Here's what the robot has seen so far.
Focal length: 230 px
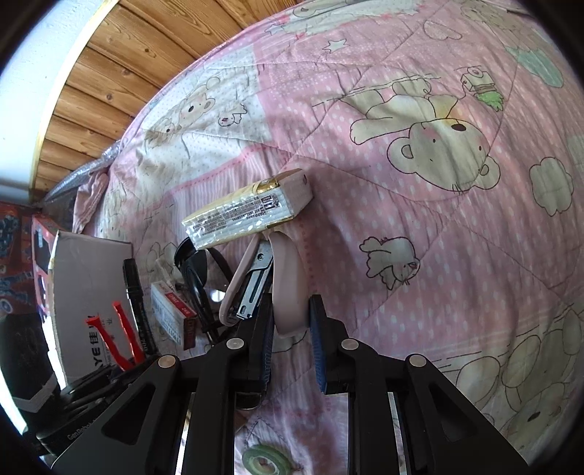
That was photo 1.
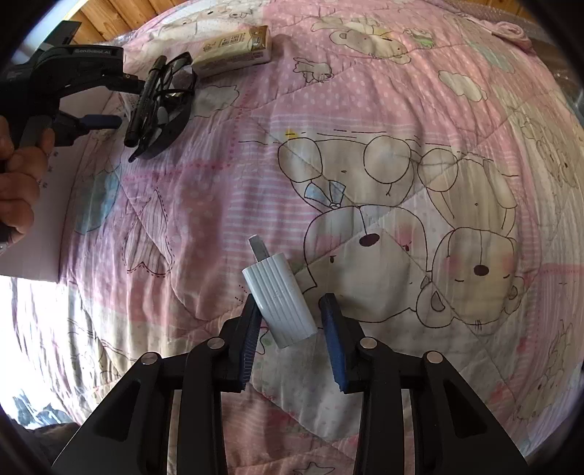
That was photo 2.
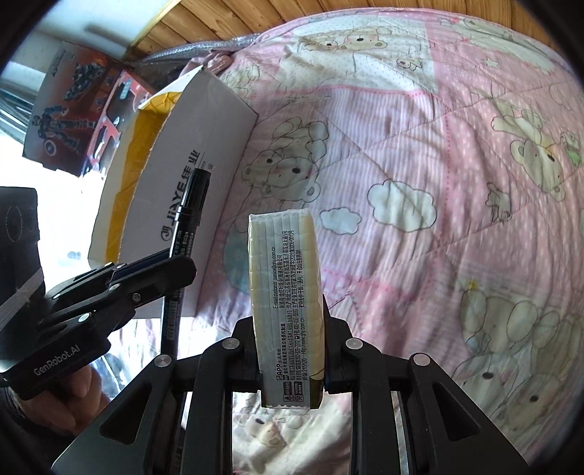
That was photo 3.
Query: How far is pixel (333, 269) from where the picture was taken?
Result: 20.4 centimetres
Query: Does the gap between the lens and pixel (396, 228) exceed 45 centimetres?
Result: No
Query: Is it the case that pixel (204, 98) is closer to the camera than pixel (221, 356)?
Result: No
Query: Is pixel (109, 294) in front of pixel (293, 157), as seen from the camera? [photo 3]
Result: Yes
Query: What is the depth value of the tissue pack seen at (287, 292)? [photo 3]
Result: 7.4 centimetres
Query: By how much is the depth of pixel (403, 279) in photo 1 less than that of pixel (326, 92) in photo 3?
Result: 12.0 centimetres
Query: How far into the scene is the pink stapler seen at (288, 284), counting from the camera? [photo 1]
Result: 11.6 centimetres
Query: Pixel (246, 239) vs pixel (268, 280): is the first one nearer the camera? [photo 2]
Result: No
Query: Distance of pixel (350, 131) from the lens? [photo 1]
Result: 15.1 centimetres
